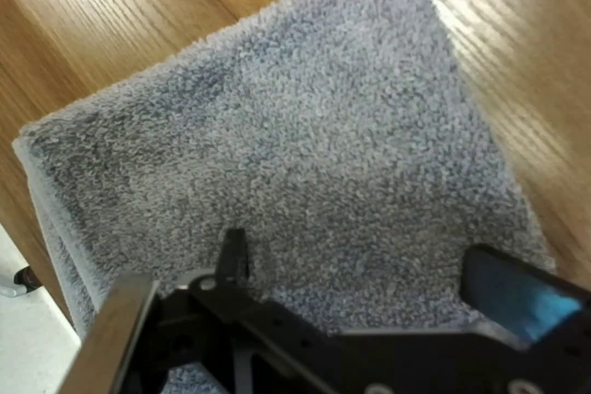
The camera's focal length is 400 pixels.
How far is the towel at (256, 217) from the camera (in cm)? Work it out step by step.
Real size ~ 20.3 cm
Opposite edges: (69, 308), (478, 111)
Size in the image = sqrt((478 - 69)**2 + (308 - 111)**2) = 454 px
Depth = focal length * real size / size in the image = 400 * 20.3 / 454 = 17.9 cm
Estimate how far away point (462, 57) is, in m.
0.160
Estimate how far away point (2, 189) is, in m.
0.212
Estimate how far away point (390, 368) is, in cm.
8.0
